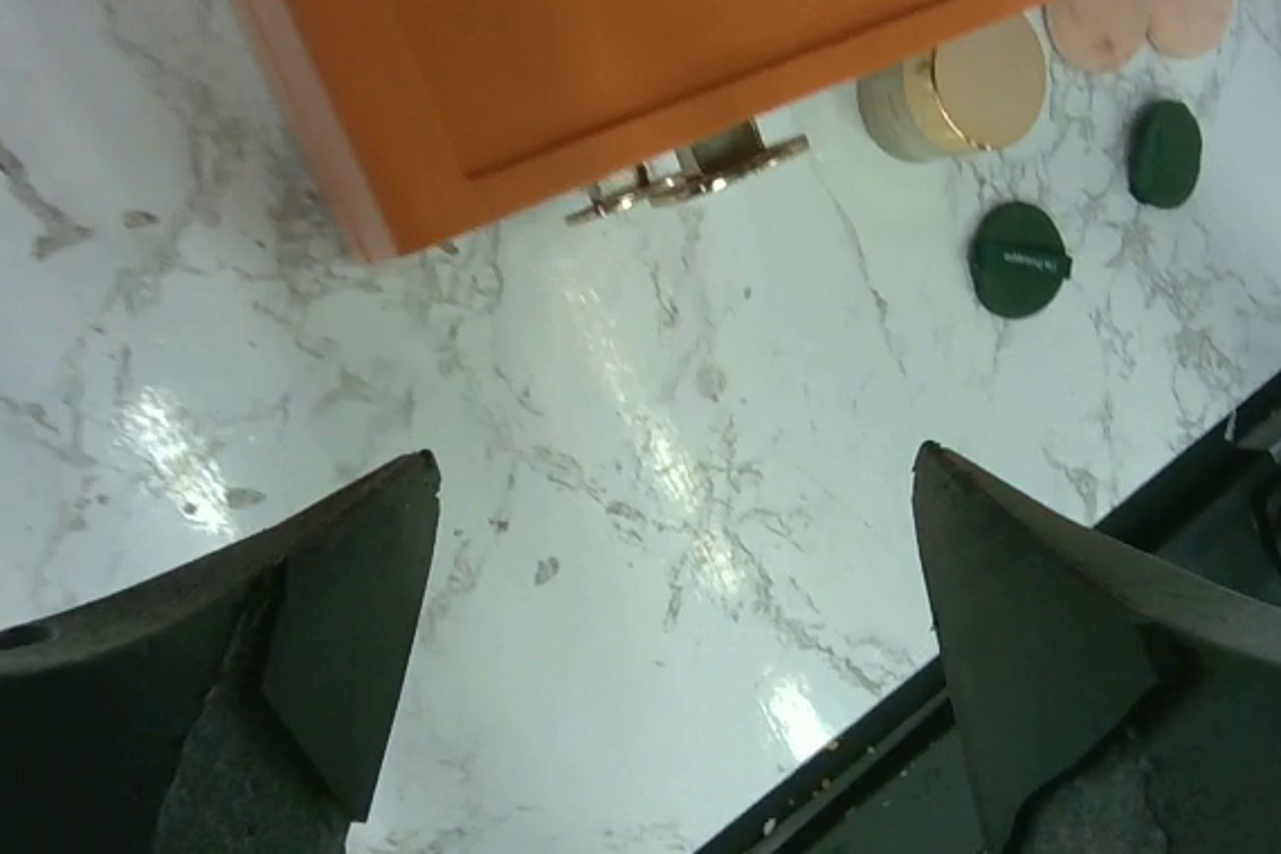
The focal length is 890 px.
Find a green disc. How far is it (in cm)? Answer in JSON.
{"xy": [1016, 252], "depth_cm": 38.3}
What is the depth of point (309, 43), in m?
0.142
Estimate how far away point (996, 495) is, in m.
0.120
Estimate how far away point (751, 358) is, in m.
0.347
